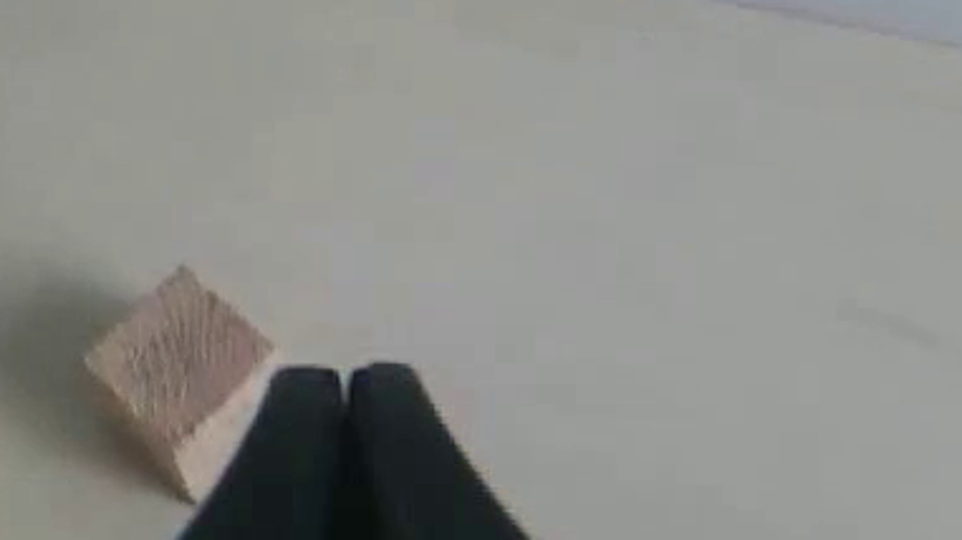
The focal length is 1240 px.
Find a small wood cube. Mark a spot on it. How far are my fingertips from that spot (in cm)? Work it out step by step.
Where the fingertips would meet: at (345, 464), depth ≈ 12.0 cm
Small wood cube: at (185, 369), depth ≈ 42.4 cm
Ahead = object depth − fingertip depth = 42.4 − 12.0 = 30.4 cm
Right of the fingertips ≈ -5.1 cm
Down from the fingertips ≈ 5.3 cm
Distance = √(ahead² + right² + down²) = √(30.4² + (-5.1)² + 5.3²) = 31.3 cm
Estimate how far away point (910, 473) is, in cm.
43.2
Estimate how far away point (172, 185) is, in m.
0.53
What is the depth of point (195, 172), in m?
0.53
